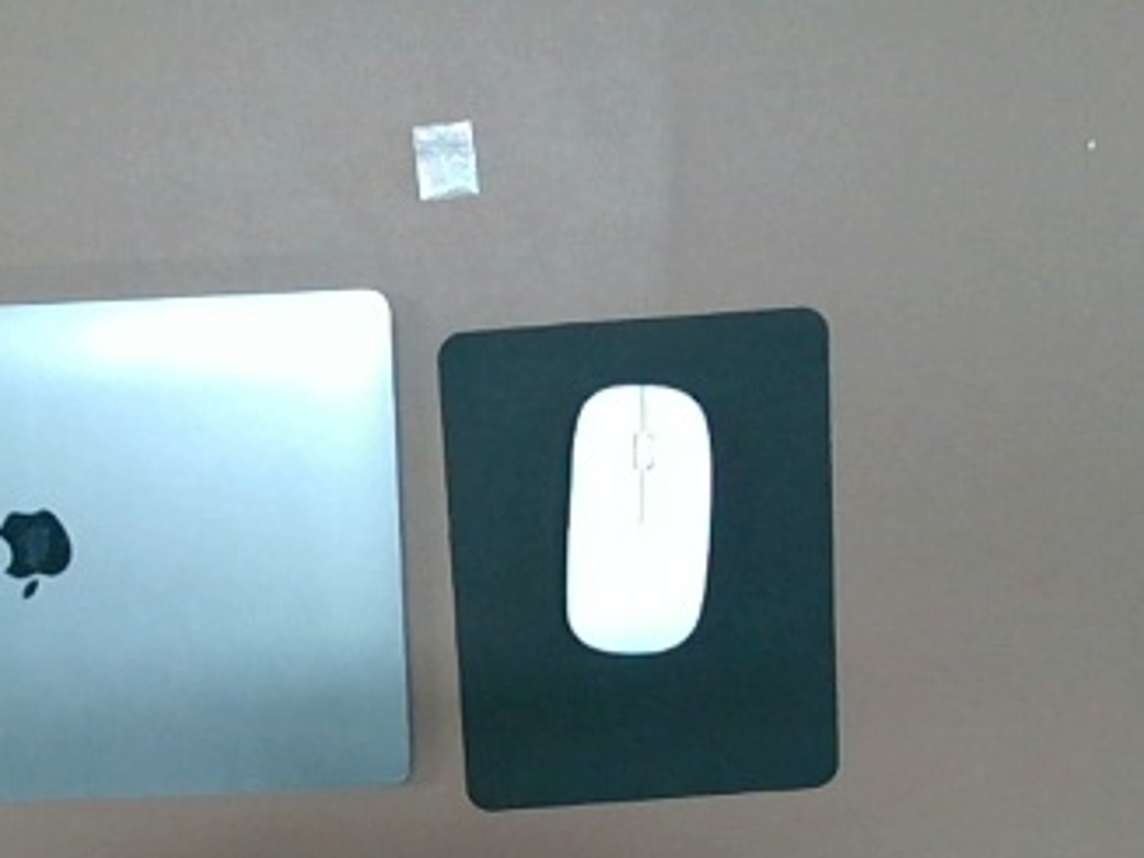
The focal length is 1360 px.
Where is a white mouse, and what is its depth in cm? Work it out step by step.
Position in the image: (638, 520)
Edges: (640, 386), (640, 653)
Apparent span = 653 − 386 = 267 px
Physical span ≈ 11.4 cm
Distance from the camera = focal length × physical span / apparent span = 1360 × 11.4 / 267 = 58.1 cm
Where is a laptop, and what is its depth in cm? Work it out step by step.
Position in the image: (33, 551)
Edges: (28, 308), (51, 797)
Apparent span = √((51 − 28)² + (797 − 308)²) = 490 px
Physical span ≈ 21.0 cm
Distance from the camera = focal length × physical span / apparent span = 1360 × 21.0 / 490 = 58.3 cm
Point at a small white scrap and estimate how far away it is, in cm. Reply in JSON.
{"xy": [446, 148], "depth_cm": 55.5}
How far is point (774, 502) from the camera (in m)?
0.575
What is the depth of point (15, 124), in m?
0.555
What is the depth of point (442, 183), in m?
0.557
